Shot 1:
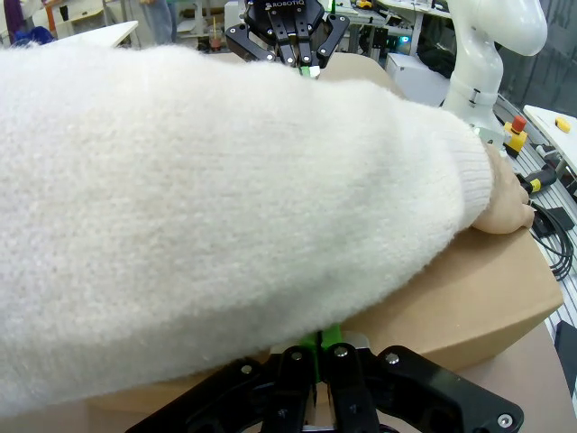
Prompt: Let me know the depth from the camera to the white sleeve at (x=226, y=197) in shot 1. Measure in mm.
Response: Around 76 millimetres.

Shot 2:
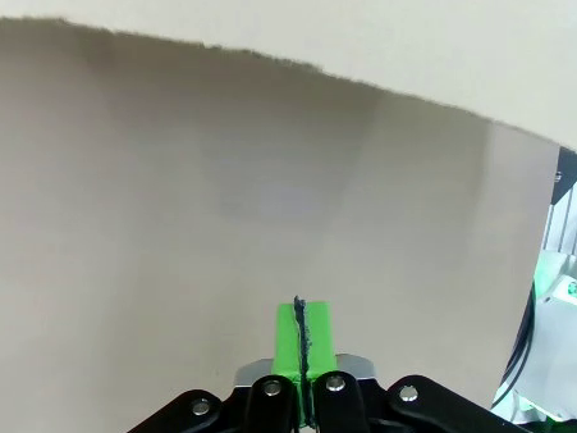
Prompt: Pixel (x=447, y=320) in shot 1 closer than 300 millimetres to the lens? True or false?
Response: True

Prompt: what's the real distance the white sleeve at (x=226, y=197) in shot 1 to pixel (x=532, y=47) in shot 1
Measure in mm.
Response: 631 millimetres or so.

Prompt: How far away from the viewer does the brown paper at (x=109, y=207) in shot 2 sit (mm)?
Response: Around 268 millimetres.

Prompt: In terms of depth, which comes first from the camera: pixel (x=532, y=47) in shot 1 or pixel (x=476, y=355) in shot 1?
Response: Pixel (x=476, y=355) in shot 1 sits closer.

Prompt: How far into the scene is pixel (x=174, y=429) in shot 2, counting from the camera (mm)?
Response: It's 93 millimetres away.

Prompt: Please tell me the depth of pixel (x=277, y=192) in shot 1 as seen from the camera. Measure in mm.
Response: Its depth is about 82 millimetres.

